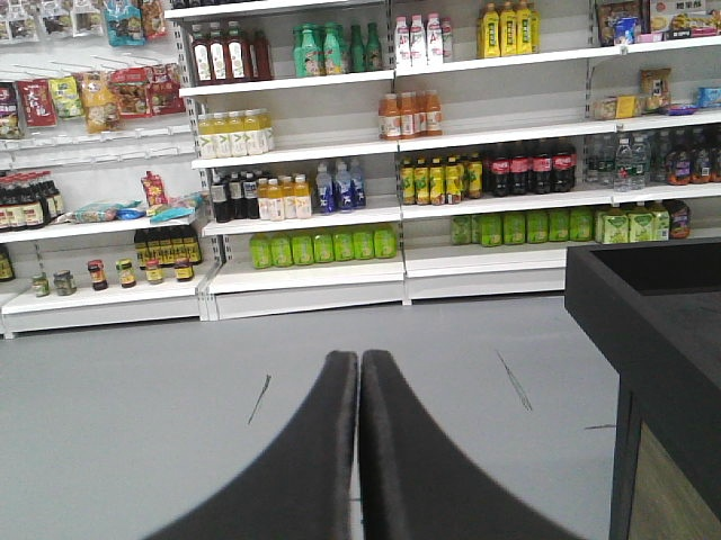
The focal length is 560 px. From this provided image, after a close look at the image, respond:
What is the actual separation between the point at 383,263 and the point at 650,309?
186.7 cm

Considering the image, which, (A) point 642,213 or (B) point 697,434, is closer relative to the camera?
(B) point 697,434

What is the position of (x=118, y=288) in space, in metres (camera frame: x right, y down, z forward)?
(-1.083, 0.162, 2.564)

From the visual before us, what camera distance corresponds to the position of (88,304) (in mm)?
2484

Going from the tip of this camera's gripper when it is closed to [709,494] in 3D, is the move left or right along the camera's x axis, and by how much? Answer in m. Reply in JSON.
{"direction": "right", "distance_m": 0.344}

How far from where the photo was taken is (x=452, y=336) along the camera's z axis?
2163mm

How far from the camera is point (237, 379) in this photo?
199.5 centimetres

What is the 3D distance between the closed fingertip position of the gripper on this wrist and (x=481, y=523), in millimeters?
61

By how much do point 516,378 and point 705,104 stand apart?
5.051ft

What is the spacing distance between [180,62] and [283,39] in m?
0.480

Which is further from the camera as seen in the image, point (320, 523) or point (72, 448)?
point (72, 448)

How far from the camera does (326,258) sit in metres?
2.511

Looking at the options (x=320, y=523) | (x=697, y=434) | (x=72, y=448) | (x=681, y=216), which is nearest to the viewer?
(x=320, y=523)

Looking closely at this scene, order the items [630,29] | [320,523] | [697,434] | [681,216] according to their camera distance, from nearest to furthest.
[320,523], [697,434], [630,29], [681,216]

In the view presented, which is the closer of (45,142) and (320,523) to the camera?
(320,523)

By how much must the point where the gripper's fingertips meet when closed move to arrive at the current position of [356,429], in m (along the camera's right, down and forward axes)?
(0.000, 0.001, -0.024)

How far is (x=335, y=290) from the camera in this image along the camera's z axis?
2.393 m

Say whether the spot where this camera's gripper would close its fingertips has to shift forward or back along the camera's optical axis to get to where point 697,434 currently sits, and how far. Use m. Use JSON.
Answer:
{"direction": "forward", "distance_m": 0.397}

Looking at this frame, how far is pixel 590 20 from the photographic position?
8.015ft

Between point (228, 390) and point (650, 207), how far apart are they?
1.911 metres

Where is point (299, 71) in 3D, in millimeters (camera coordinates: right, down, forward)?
(-227, -715, 2199)

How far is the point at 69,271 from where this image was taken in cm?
267.6

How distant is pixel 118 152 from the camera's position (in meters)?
2.551

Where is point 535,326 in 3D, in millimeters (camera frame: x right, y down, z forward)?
(698, 289, 2187)

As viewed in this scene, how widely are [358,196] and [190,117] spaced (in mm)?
789

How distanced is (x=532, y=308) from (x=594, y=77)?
42.84 inches

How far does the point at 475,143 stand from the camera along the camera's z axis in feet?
8.354
